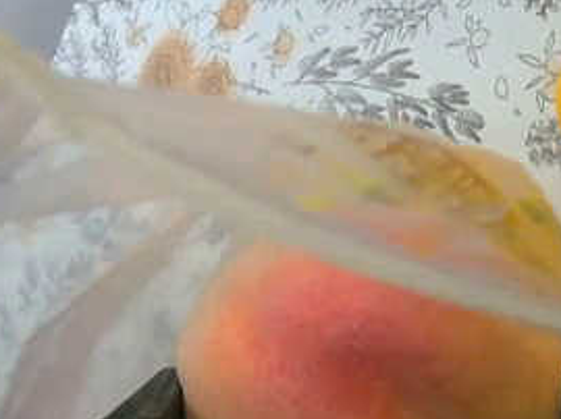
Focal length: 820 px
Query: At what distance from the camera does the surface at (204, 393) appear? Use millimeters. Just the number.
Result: 121
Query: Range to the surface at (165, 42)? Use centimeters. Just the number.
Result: 45.4
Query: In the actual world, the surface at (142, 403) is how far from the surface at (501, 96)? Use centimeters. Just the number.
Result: 20.9
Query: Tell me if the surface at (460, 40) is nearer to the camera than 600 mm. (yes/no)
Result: Yes.
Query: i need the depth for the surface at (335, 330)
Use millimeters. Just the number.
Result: 115
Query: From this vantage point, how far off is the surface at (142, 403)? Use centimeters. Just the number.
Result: 12.6
